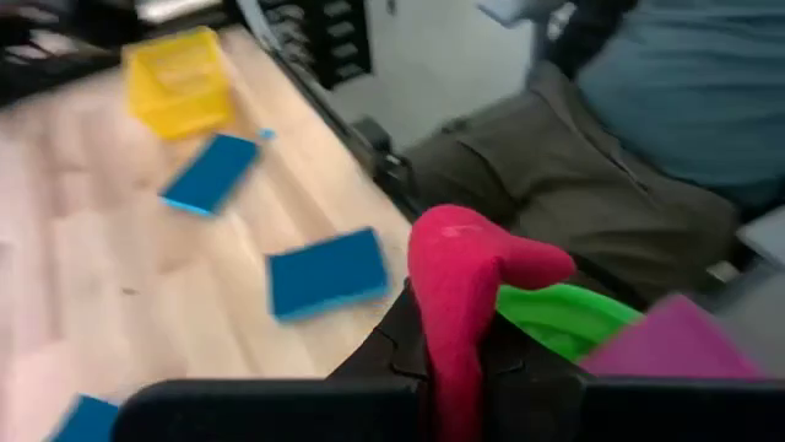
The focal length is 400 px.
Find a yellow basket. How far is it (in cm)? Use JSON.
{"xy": [176, 77], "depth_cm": 55.9}
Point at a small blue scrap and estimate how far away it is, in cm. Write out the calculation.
Pixel: (328, 275)
Edges: (269, 290), (383, 259)
Span in pixels = sqrt((383 - 269)^2 + (290 - 259)^2) = 118 px
Actual span ≈ 10.3 cm
Distance = focal length * actual span / span in pixels = 400 * 10.3 / 118 = 34.9 cm
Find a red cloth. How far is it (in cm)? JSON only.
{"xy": [510, 262], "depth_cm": 7.9}
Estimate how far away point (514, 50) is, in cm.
204.0
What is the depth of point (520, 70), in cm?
193.5
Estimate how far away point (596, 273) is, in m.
0.563
